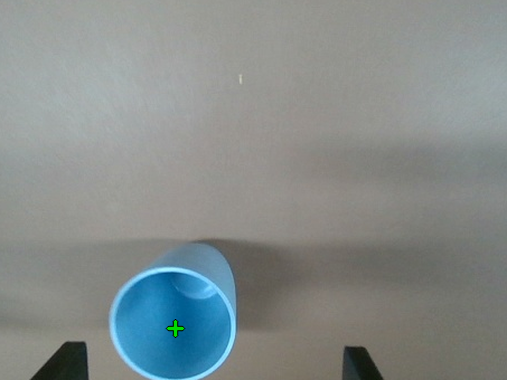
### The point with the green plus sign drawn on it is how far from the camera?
Approximately 33.8 cm.

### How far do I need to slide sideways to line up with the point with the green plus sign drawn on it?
From here, 4.3 cm left.

